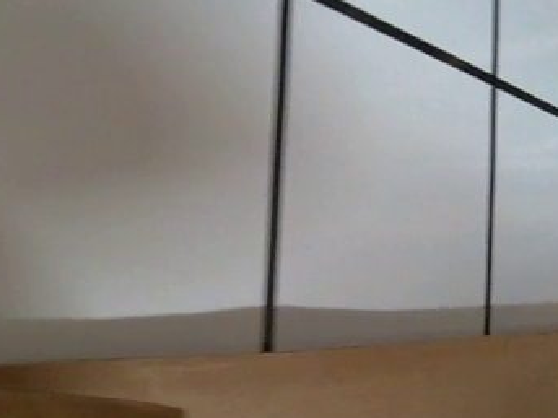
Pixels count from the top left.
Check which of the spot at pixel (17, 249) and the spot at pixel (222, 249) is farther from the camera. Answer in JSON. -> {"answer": "spot at pixel (222, 249)"}
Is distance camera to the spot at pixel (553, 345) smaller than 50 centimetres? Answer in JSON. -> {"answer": true}
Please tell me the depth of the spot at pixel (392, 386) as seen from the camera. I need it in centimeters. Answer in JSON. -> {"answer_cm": 18.0}
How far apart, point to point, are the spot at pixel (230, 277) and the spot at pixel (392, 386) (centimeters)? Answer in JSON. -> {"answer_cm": 6.3}
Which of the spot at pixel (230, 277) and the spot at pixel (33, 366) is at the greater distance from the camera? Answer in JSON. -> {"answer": "spot at pixel (230, 277)"}
